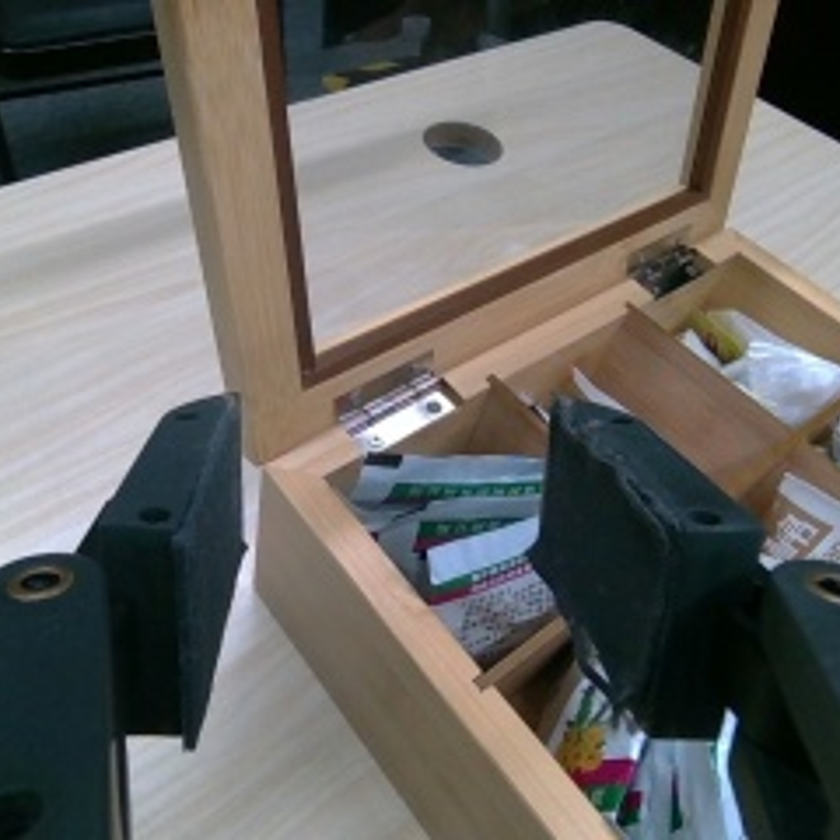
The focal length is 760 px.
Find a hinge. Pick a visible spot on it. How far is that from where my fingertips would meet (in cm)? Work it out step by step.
Where the fingertips would meet: pixel (397, 470), depth ≈ 11.4 cm
Hinge: pixel (386, 411), depth ≈ 22.8 cm
Forward = object depth − fingertip depth = 22.8 − 11.4 = 11.4 cm
Right of the fingertips ≈ 0.7 cm
Down from the fingertips ≈ -1.0 cm
Distance = √(forward² + right² + down²) = √(11.4² + 0.7² + (-1.0)²) = 11.5 cm
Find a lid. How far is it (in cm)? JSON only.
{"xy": [428, 204], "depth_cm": 22.5}
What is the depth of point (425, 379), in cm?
23.6
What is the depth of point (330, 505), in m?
0.203
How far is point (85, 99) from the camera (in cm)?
155.8
